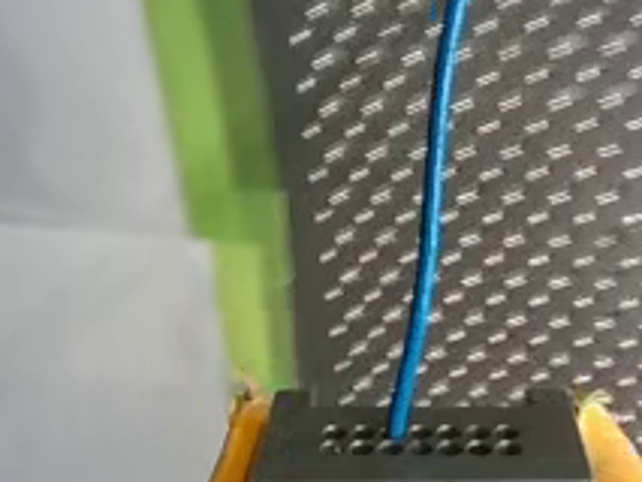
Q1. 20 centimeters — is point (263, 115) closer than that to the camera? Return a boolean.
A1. False

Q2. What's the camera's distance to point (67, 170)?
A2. It's roughly 0.466 meters from the lens.

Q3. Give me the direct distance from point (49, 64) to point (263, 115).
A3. I'd say 0.107 meters.

